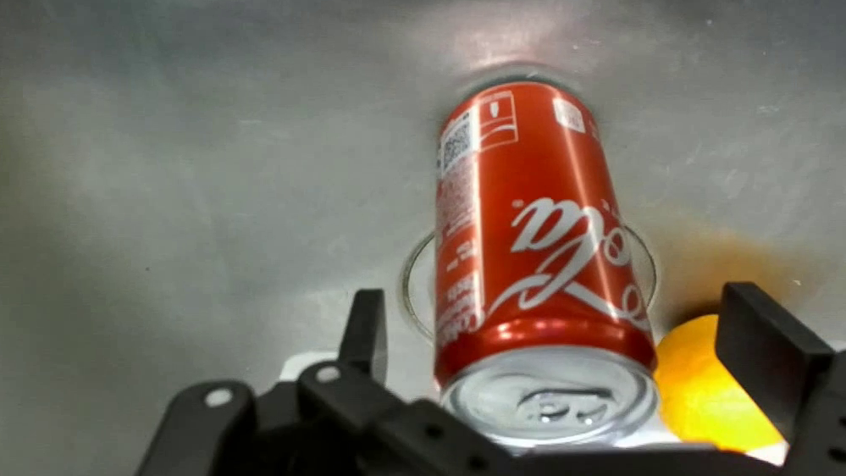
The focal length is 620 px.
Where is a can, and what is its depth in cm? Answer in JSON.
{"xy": [544, 363], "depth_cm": 14.3}
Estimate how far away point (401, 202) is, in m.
0.24
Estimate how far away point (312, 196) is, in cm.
23.8
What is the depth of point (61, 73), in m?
0.20
